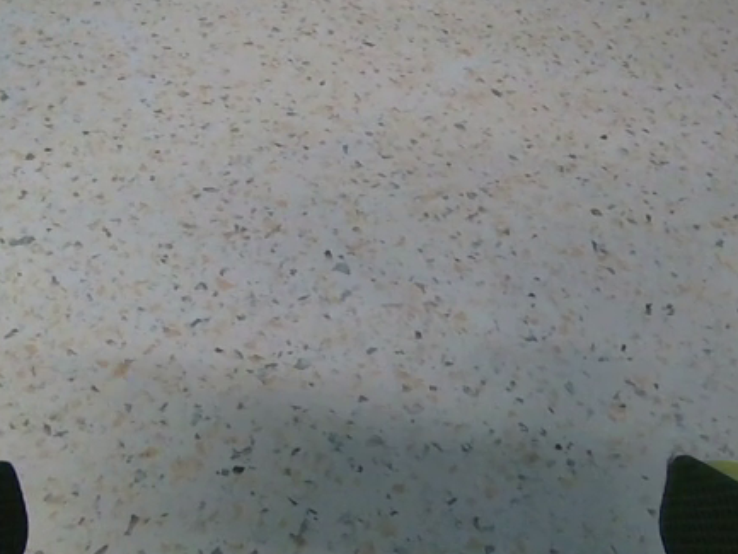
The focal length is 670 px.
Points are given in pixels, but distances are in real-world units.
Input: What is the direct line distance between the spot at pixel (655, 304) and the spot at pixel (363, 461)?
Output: 4.1 inches
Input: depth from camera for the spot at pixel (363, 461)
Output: 6.8 inches
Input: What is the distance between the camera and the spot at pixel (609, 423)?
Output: 7.3 inches
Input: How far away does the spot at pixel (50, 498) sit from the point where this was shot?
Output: 6.3 inches
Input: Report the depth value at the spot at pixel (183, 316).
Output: 7.6 inches
